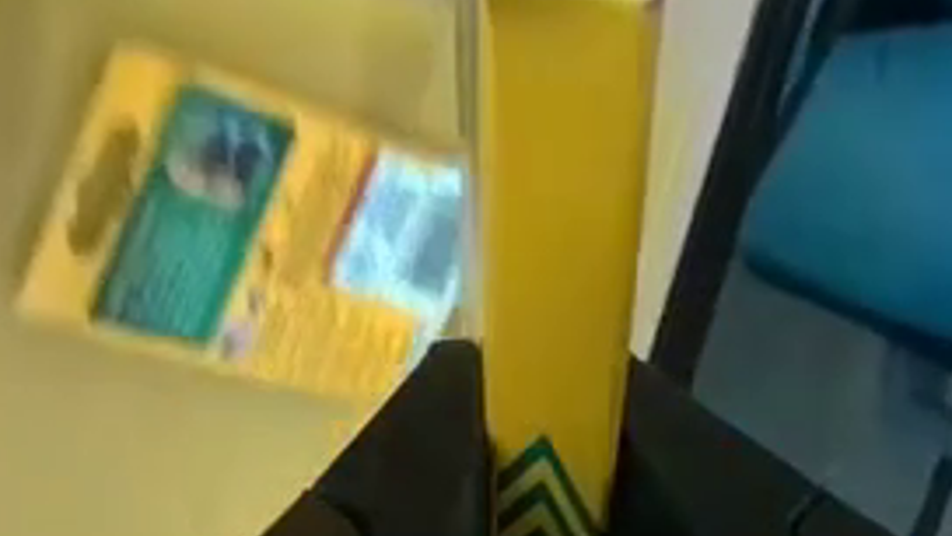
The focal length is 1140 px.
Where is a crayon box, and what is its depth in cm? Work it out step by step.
Position in the image: (561, 106)
Edges: (475, 195), (643, 191)
Size in the image = √((643 - 475)² + (195 - 191)²) = 168 px
Actual size ≈ 1.1 cm
Depth = focal length · actual size / size in the image = 1140 · 1.1 / 168 = 7.5 cm
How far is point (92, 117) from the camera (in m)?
0.27
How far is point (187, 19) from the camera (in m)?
0.28
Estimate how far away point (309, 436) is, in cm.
33.6
